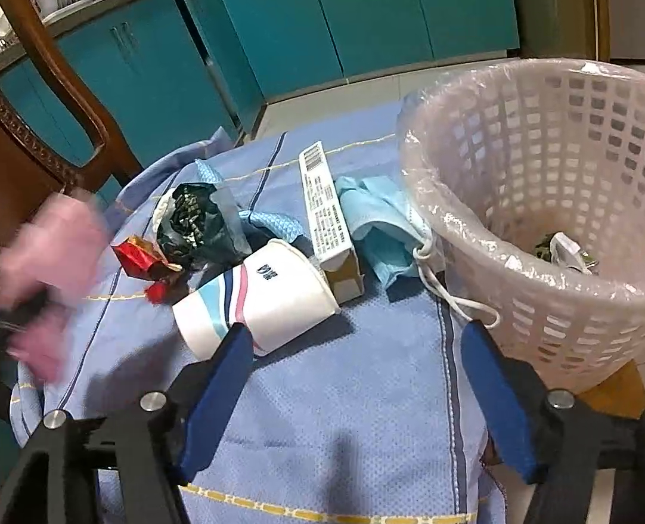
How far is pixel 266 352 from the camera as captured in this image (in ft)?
0.684

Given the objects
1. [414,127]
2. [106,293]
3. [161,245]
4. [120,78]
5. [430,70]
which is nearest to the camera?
[414,127]

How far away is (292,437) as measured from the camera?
0.583ft

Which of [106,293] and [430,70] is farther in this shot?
[430,70]

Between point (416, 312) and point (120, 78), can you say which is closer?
point (416, 312)

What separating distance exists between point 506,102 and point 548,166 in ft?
0.311

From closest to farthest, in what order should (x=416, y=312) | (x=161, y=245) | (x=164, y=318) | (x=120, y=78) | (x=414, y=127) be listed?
(x=416, y=312) < (x=414, y=127) < (x=161, y=245) < (x=164, y=318) < (x=120, y=78)

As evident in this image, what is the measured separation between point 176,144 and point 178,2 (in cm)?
57.8

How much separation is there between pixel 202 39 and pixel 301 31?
1.568ft

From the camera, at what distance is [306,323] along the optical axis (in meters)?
0.203

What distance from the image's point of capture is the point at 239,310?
7.97 inches

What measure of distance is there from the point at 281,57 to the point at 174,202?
5.119 ft

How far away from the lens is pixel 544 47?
40.16 inches

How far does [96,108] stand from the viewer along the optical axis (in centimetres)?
41.7

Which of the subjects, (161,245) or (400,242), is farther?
(161,245)

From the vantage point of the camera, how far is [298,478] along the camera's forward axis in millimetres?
159

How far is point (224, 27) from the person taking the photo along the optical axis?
1.331 metres

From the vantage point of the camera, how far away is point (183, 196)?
0.257 metres

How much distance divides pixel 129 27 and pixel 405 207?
3.712 ft

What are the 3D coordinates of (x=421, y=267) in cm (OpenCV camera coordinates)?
(5.5, 0.4, 20.1)

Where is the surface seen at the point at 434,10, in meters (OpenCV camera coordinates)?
(0.455, -1.067, 1.243)

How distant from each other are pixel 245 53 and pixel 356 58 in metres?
0.533

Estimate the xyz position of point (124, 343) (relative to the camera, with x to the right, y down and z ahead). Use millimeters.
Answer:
(-178, 75, 290)
